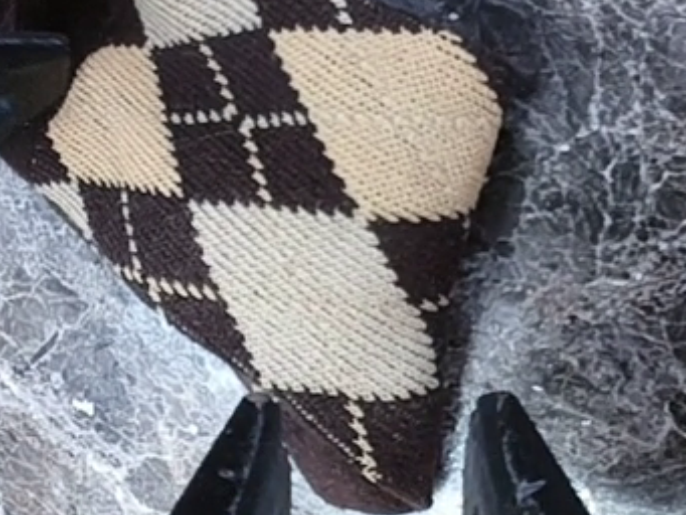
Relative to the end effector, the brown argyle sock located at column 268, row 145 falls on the left.
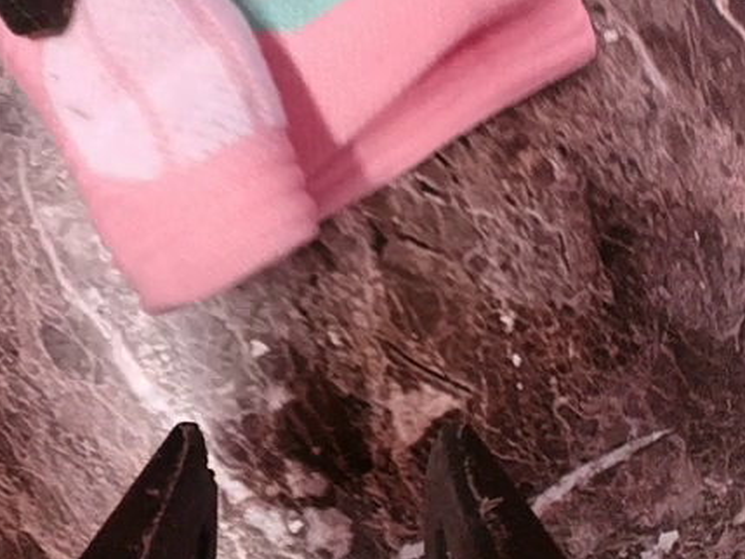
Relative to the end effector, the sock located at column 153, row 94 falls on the left.
